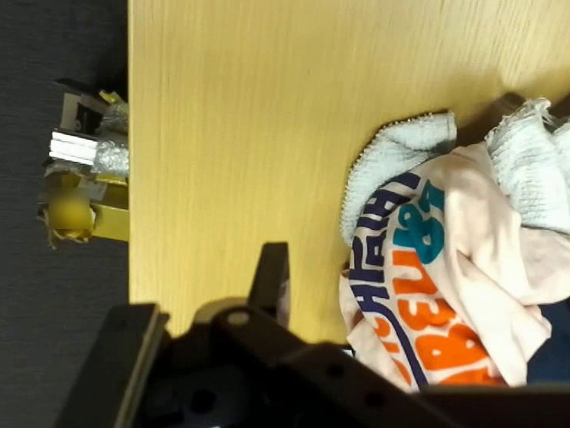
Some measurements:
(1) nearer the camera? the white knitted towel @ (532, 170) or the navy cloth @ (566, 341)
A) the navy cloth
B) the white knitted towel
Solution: B
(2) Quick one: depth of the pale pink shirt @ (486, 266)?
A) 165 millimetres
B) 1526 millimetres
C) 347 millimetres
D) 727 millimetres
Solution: C
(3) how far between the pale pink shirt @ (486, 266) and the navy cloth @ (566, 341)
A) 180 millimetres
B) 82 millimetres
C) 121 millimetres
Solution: A
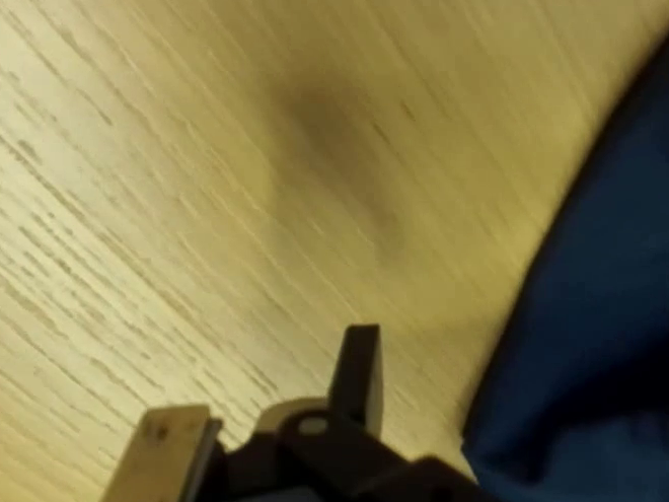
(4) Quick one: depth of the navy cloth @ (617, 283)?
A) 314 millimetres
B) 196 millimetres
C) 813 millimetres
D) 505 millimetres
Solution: B
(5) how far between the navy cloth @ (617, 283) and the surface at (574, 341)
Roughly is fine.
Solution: 20 millimetres.
